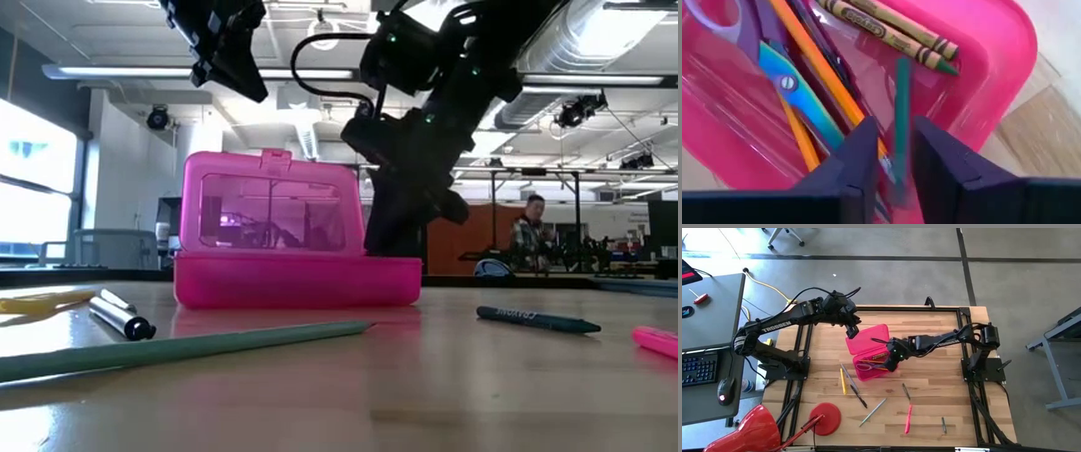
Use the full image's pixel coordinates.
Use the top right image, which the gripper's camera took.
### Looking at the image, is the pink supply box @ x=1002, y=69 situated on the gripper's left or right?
right

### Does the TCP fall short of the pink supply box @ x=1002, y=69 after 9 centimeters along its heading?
no

